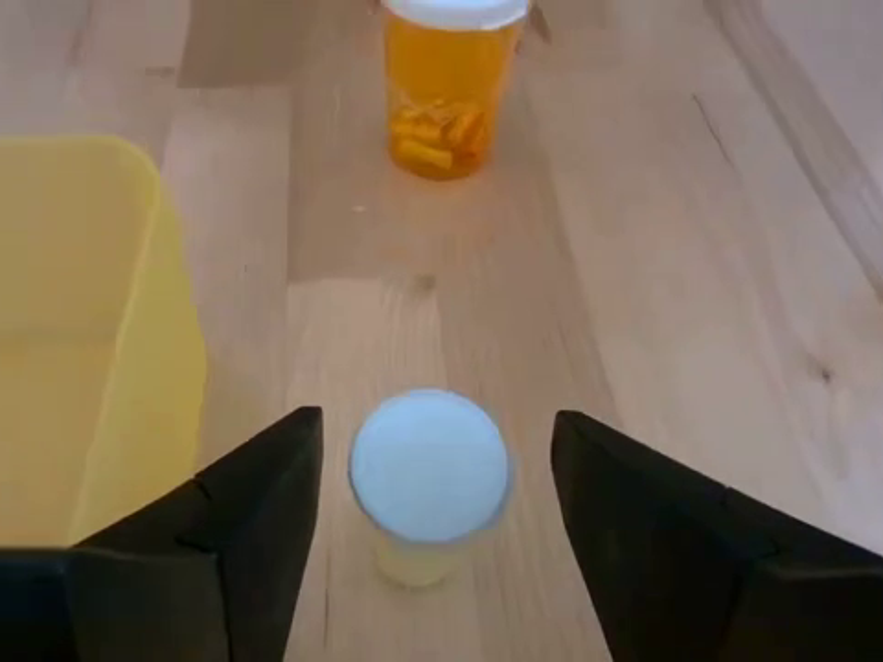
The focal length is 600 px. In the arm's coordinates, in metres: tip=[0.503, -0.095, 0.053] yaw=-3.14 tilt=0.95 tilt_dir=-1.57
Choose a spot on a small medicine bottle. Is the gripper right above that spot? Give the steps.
Small medicine bottle: pixel (425, 473)
Where the gripper would land: (441, 440)
Gap right in the picture ≈ -0.004 m
Gap up in the picture ≈ -0.009 m
Picture right, in the arm's axes = (cos(yaw), sin(yaw)) = (cos(-3.14), sin(-3.14)) = (-1.000, -0.002)
Picture up, in the arm's axes = (-sin(yaw), cos(yaw)) = (0.002, -1.000)
Move = gap right × picture right + gap up × picture up = -0.004 × (-1.000, -0.002) + (-0.009) × (0.002, -1.000) = (0.004, 0.009) m
New position = tip + move = (0.503, -0.095) + (0.004, 0.009) = (0.507, -0.086) m
Distance to move = √(0.004² + 0.009²) = 0.010 m
Lined up (within 0.02 m)? 0.010 < 0.02, so yes
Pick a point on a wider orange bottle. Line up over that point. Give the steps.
Wider orange bottle: pixel (457, 83)
Where the gripper would land: (441, 440)
Gap right in the picture ≈ 0.011 m
Gap up in the picture ≈ 0.121 m
Picture right, in the arm's axes = (cos(yaw), sin(yaw)) = (cos(-3.14), sin(-3.14)) = (-1.000, -0.002)
Picture up, in the arm's axes = (-sin(yaw), cos(yaw)) = (0.002, -1.000)
Move = gap right × picture right + gap up × picture up = 0.011 × (-1.000, -0.002) + 0.121 × (0.002, -1.000) = (-0.011, -0.121) m
New position = tip + move = (0.503, -0.095) + (-0.011, -0.121) = (0.492, -0.216) m
Distance to move = √((-0.011)² + (-0.121)²) = 0.121 m
Lined up before moving (within 0.02 m)? 0.121 ≥ 0.02, so no
